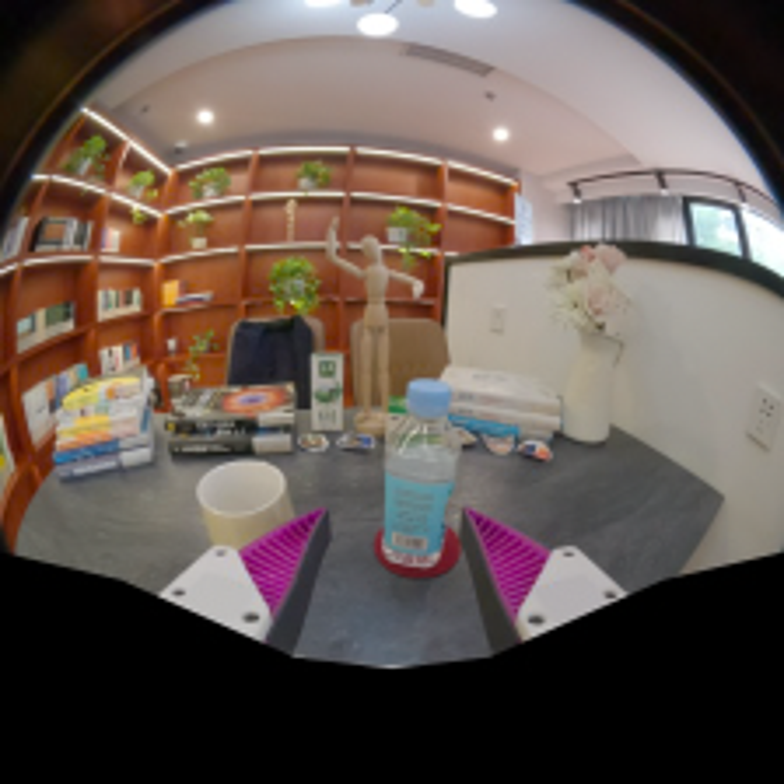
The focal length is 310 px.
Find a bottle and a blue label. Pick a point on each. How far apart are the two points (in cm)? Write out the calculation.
Bottle: pixel (421, 449), depth ≈ 19.2 cm
Blue label: pixel (411, 509), depth ≈ 20.2 cm
Offset in the image plane ≈ 4.6 cm
Depth offset = 20.2 - 19.2 = 1.0 cm
Distance = sqrt(offset in the image plane^2 + depth offset^2) = sqrt(4.6^2 + 1.0^2) = 4.7 cm
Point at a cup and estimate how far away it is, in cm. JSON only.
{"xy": [239, 502], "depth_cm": 25.2}
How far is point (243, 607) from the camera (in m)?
0.060
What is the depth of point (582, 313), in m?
0.413
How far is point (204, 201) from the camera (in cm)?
170.3
